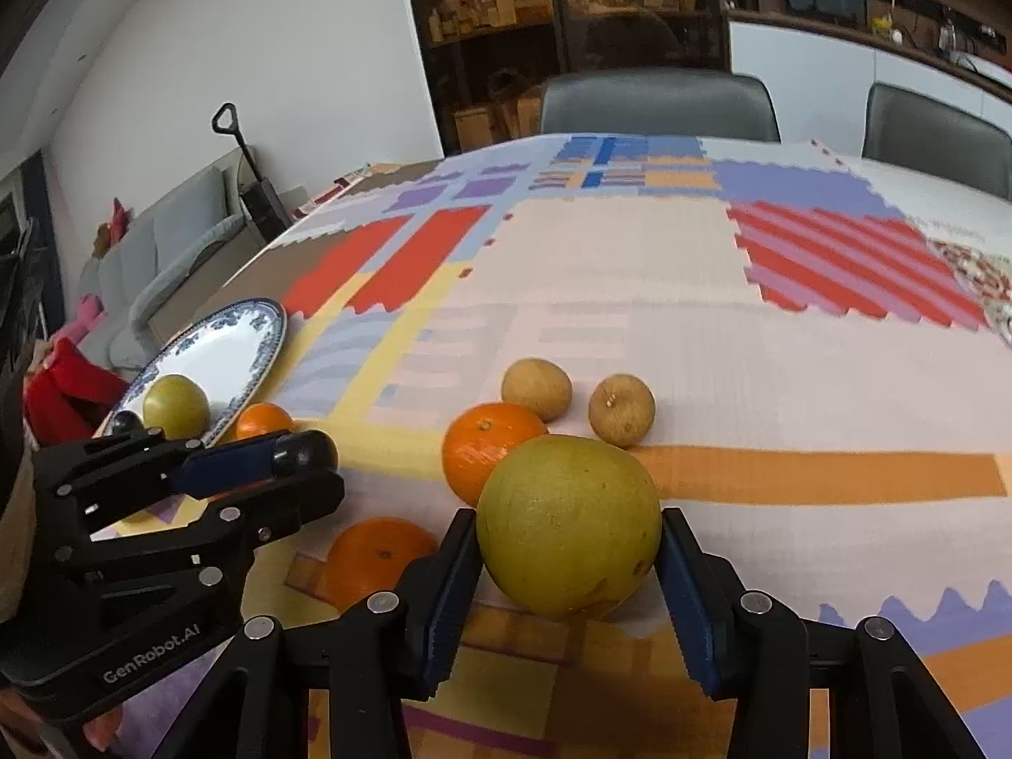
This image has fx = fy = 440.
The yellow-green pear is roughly five centimetres across.
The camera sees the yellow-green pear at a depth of ten centimetres.
